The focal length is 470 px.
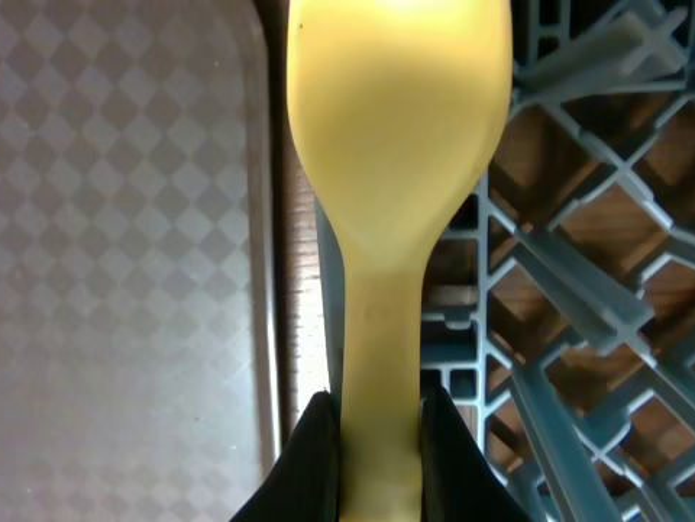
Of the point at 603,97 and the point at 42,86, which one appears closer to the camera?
the point at 603,97

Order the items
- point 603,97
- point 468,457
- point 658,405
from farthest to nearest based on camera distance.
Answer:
point 658,405 > point 603,97 > point 468,457

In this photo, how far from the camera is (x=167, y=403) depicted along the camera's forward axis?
217mm

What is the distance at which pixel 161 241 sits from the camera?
0.20 meters

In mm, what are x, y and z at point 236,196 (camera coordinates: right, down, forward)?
(-43, -25, 188)

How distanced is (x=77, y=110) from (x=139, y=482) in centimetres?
17.1

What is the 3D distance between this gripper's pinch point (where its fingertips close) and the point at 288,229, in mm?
109

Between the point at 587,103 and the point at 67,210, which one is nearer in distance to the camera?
the point at 587,103

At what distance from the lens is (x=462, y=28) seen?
0.280 feet

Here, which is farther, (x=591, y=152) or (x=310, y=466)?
(x=591, y=152)

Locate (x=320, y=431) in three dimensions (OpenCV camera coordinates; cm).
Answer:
(-0.4, 2.8, 7.8)

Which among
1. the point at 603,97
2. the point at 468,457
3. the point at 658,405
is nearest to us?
the point at 468,457

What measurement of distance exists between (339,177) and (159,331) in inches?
5.89

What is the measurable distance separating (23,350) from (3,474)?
7.2 centimetres

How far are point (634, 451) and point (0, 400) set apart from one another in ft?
0.94

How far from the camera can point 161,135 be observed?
18.5cm

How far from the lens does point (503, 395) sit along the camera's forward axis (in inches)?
7.25

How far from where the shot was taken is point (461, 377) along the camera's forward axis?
168 millimetres

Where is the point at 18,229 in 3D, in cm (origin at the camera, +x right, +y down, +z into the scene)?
(-13.8, -1.3, 20.3)

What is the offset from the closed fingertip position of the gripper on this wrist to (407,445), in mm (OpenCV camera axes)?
(5, -6, -22)

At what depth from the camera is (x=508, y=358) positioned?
0.18m

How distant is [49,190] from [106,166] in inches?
1.09

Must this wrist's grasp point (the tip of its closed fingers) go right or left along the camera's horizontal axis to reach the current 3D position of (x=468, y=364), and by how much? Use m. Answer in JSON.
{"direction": "right", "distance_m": 0.038}

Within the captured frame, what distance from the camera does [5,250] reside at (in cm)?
20.6

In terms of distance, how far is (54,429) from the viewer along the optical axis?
0.23m

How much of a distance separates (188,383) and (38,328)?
0.234ft

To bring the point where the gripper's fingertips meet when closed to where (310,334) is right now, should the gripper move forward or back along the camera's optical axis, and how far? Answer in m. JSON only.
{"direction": "forward", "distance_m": 0.105}
